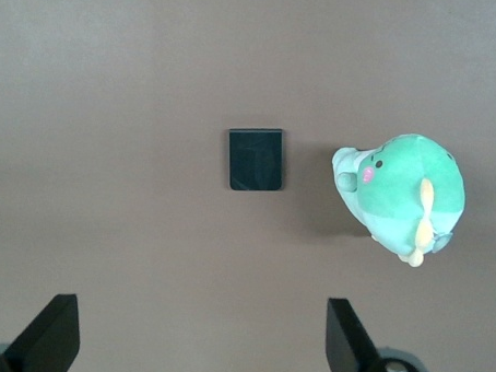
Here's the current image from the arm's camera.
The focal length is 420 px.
**Is the phone on the gripper's line, within 0.024 m?**
no

**Along the gripper's pointing direction, would the phone lie beyond a 0.3 m advance?**
yes

